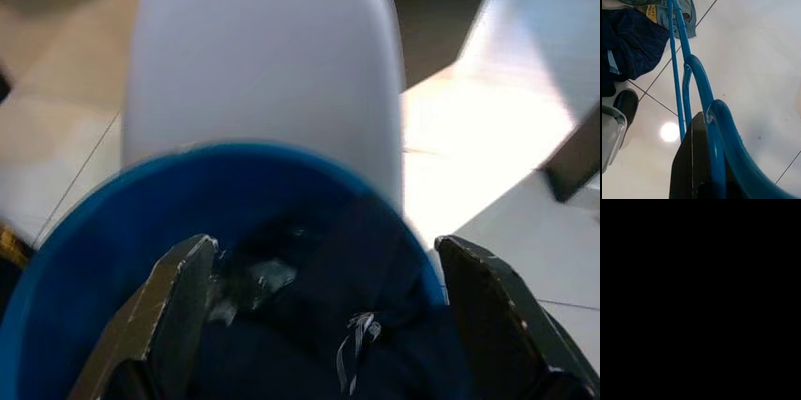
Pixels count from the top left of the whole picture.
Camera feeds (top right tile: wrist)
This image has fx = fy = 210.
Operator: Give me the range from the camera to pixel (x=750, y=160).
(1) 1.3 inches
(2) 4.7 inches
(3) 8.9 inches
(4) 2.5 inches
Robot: (4) 2.5 inches
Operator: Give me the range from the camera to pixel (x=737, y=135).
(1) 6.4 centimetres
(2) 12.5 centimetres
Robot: (1) 6.4 centimetres
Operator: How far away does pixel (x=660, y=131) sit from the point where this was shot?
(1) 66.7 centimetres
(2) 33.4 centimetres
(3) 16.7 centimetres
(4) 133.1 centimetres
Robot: (1) 66.7 centimetres
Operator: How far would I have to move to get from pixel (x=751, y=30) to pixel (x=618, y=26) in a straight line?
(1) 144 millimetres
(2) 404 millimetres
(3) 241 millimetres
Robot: (2) 404 millimetres
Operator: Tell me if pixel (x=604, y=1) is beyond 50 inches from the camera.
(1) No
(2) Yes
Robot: (1) No
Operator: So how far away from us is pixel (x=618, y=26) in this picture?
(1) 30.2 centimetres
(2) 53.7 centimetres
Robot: (2) 53.7 centimetres
